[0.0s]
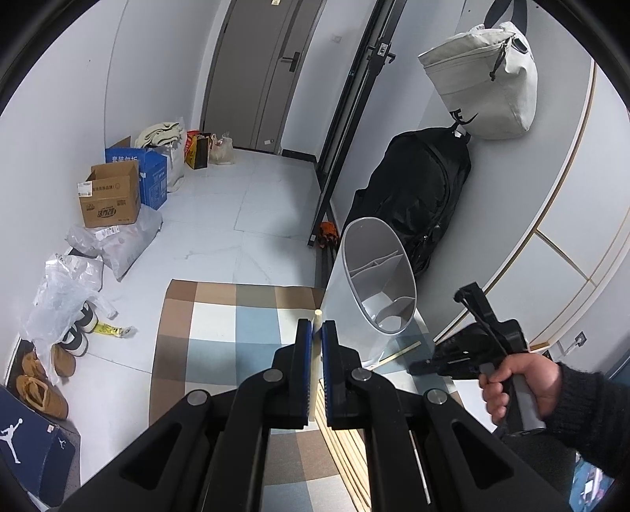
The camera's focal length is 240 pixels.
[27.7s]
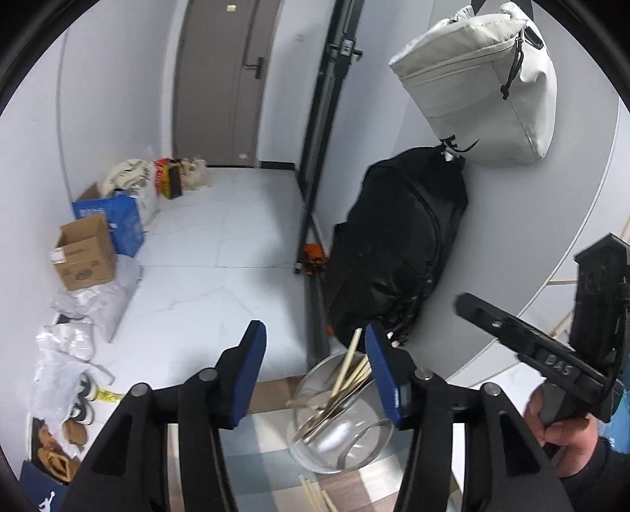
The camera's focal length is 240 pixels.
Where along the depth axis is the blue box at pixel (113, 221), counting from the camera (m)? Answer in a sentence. The depth of the blue box at pixel (113, 221) is 0.787 m.
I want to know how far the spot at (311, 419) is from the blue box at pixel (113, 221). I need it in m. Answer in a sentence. The distance from the spot at (311, 419) to the blue box at pixel (113, 221) is 1.124 m.
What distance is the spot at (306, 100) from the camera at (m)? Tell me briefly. The spot at (306, 100) sits 1.811 m from the camera.
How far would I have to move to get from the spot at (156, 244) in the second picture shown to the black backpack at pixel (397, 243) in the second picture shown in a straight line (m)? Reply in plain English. Straight-line distance, the spot at (156, 244) in the second picture shown to the black backpack at pixel (397, 243) in the second picture shown: 1.256 m.
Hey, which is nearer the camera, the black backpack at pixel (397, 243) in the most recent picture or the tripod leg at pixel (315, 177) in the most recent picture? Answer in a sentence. Looking at the black backpack at pixel (397, 243) in the most recent picture and the tripod leg at pixel (315, 177) in the most recent picture, the camera sits closer to the black backpack.
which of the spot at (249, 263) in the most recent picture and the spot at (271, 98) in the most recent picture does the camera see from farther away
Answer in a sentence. Between the spot at (249, 263) in the most recent picture and the spot at (271, 98) in the most recent picture, the more distant from the lens is the spot at (271, 98) in the most recent picture.
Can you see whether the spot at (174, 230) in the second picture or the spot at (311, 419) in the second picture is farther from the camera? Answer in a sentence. Looking at the spot at (174, 230) in the second picture and the spot at (311, 419) in the second picture, the one further back is the spot at (174, 230) in the second picture.
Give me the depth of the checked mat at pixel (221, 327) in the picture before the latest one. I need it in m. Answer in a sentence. Measured from the camera, the checked mat at pixel (221, 327) in the picture before the latest one is 0.308 m away.
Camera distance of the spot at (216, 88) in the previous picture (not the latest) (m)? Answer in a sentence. The spot at (216, 88) in the previous picture (not the latest) appears at a camera distance of 1.693 m.
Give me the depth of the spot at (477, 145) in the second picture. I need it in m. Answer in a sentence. The camera is separated from the spot at (477, 145) in the second picture by 0.237 m.
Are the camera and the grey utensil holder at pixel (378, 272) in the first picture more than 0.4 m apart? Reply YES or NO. NO
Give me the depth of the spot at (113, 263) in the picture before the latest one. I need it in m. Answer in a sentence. The distance from the camera to the spot at (113, 263) in the picture before the latest one comes out to 0.684 m.
